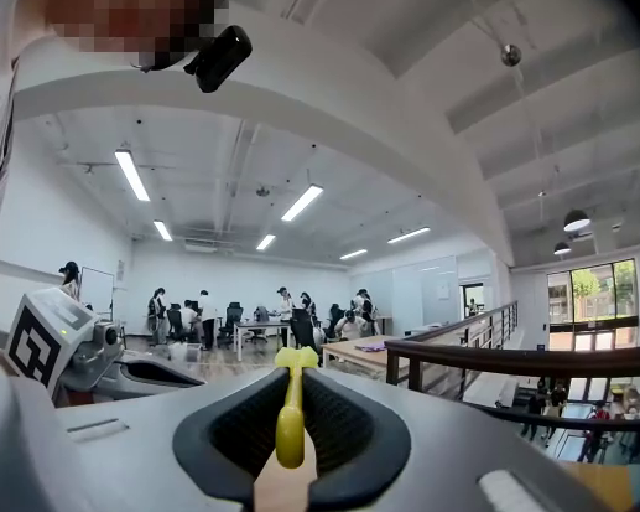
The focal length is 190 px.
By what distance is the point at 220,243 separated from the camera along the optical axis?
5307mm

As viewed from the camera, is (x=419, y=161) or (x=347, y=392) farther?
(x=419, y=161)

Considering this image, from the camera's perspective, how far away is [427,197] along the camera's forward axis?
1.76 meters

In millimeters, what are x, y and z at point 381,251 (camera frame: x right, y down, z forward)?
(2169, -188, 6499)

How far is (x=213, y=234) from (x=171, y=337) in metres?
3.17

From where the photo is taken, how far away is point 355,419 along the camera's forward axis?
0.188ft

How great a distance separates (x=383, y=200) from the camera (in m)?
4.58

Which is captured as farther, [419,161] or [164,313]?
[164,313]

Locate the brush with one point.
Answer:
(290, 420)

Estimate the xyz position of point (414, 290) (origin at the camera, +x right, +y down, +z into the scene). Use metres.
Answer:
(2.867, 1.002, 5.388)

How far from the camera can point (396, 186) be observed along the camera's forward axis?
4063 millimetres

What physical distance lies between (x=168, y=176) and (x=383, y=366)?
424.9 cm

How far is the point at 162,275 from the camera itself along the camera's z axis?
4.41 meters

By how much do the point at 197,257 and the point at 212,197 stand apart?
241.6cm

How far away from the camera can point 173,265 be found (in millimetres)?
4629

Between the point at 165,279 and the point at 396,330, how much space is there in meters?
7.33

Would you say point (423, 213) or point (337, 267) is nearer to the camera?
point (423, 213)

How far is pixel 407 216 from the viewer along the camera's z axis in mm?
5069
